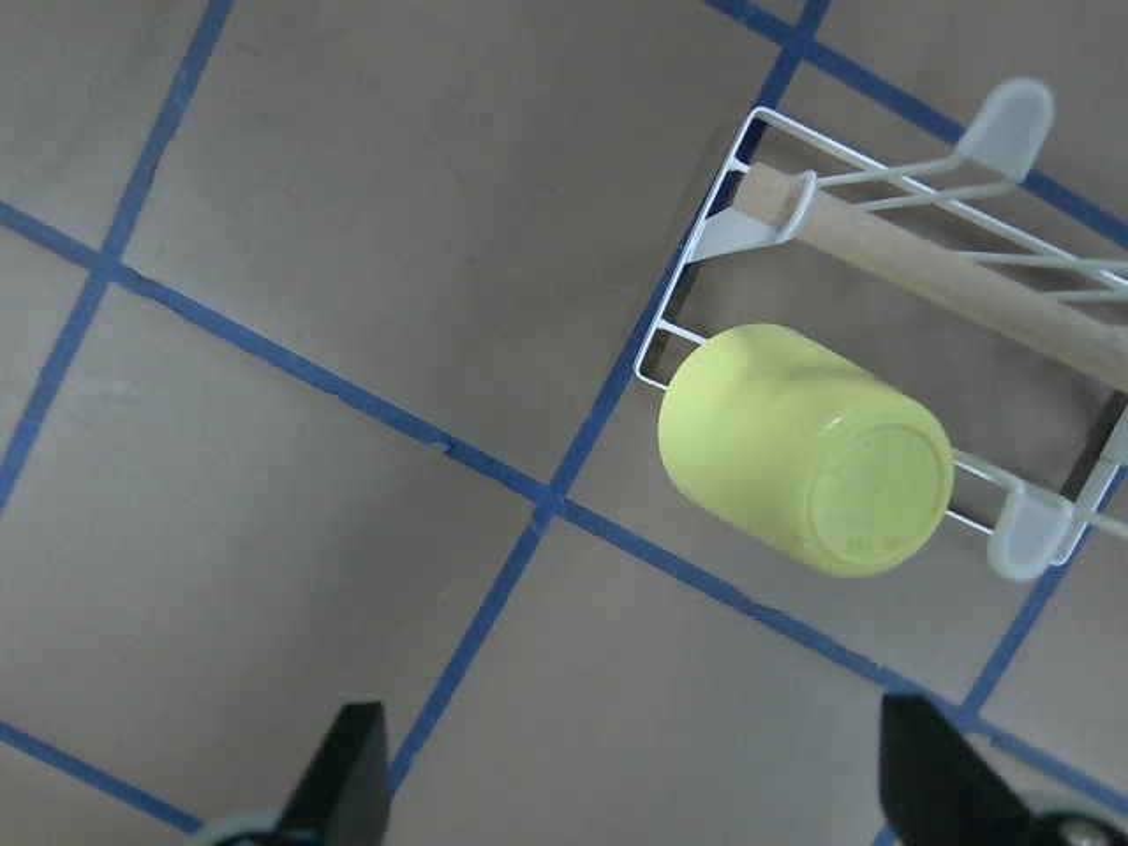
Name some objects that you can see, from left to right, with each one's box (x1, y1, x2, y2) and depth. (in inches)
- white wire rack: [634, 79, 1128, 580], 10.1 in
- yellow-green cup: [657, 324, 954, 576], 10.0 in
- wooden dowel: [733, 164, 1128, 391], 8.5 in

